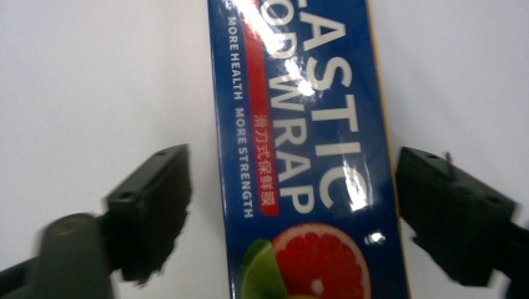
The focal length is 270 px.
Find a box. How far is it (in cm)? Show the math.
Location: (306, 155)
Edge pixels: (219, 156), (390, 142)
Size in the image = sqrt((390 - 219)^2 + (156 - 142)^2) = 172 px
Actual size ≈ 5.5 cm
Distance from the camera = focal length * actual size / size in the image = 270 * 5.5 / 172 = 8.6 cm
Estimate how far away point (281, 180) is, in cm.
8.4
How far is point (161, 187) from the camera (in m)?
0.071
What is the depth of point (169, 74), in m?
0.133
